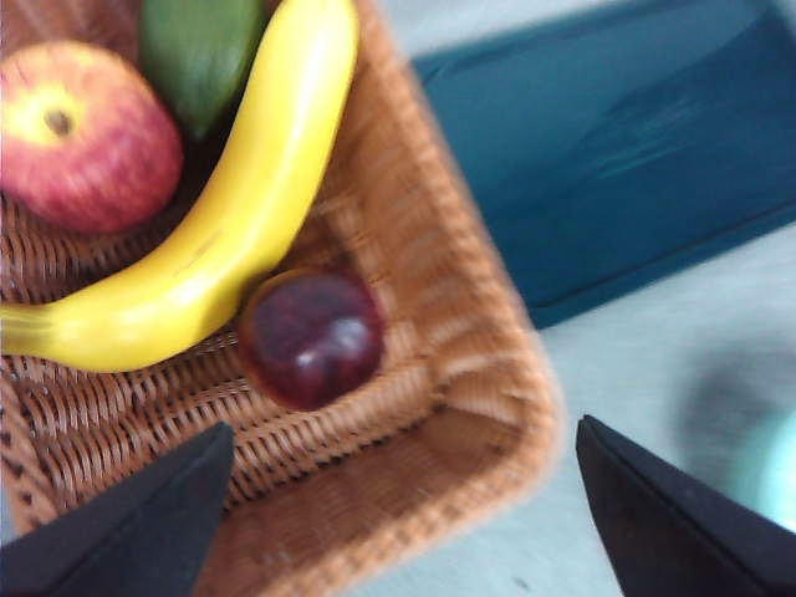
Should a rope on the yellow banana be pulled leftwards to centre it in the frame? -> No
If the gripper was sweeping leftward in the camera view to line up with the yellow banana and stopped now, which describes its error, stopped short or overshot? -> Stopped short
